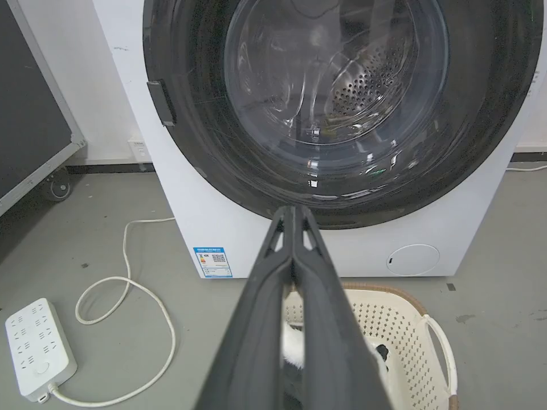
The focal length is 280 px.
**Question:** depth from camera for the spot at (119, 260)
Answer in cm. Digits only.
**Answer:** 82.4

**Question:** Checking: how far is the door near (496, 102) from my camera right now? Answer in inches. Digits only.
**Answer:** 12.6

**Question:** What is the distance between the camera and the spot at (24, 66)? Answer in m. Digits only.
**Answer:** 0.881

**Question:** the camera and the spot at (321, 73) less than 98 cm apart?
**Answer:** yes

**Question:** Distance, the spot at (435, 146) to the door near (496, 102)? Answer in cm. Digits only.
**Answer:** 9.0

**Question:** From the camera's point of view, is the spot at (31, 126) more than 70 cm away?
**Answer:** yes

